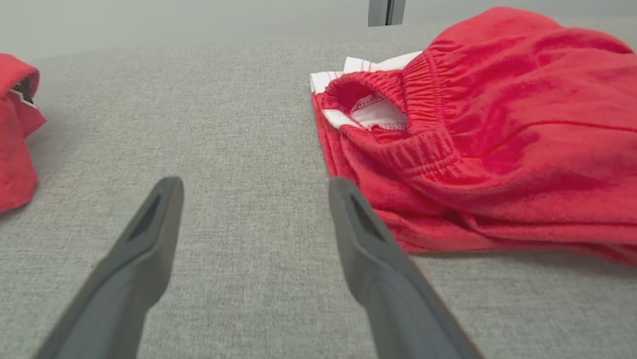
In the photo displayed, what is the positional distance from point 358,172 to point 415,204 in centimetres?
2.8

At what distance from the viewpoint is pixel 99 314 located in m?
0.061

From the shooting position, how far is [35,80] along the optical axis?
0.217 m

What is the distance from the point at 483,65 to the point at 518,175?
7.3 cm

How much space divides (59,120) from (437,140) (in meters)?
0.262

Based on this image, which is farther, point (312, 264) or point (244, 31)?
point (244, 31)

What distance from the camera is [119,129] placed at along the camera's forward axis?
0.807 feet

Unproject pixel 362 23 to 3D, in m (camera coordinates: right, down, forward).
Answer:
(0.078, -0.274, 0.668)

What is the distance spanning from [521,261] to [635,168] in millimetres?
54

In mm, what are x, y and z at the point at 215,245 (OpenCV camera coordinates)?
(-48, 31, 177)

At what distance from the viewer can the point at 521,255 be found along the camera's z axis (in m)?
0.174

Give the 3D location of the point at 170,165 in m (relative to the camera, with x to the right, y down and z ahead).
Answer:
(-0.087, -0.008, 0.217)

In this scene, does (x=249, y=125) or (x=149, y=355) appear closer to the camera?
(x=149, y=355)

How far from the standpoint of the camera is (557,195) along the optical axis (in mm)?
153

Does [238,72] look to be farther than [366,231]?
Yes

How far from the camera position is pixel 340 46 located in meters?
0.342

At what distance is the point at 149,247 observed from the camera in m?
0.074

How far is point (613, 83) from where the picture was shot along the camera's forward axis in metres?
0.171

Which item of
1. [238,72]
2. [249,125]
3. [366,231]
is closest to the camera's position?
[366,231]

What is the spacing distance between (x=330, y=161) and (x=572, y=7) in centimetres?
68.8

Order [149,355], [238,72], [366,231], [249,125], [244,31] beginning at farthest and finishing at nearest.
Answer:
[244,31]
[238,72]
[249,125]
[149,355]
[366,231]

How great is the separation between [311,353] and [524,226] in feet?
0.314

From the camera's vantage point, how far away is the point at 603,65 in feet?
0.571
